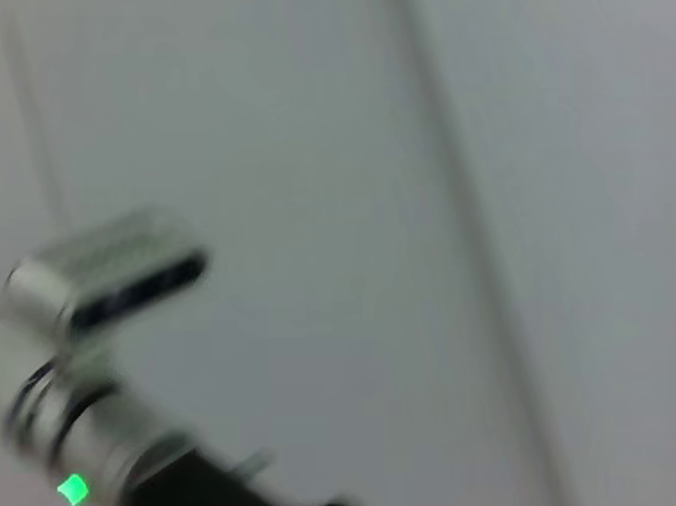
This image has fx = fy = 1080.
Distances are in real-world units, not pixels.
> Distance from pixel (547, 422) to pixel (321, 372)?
8.6 inches
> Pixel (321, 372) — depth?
38.5 inches
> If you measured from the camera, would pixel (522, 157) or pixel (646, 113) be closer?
pixel (646, 113)
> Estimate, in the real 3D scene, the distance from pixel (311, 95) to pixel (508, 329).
11.4 inches
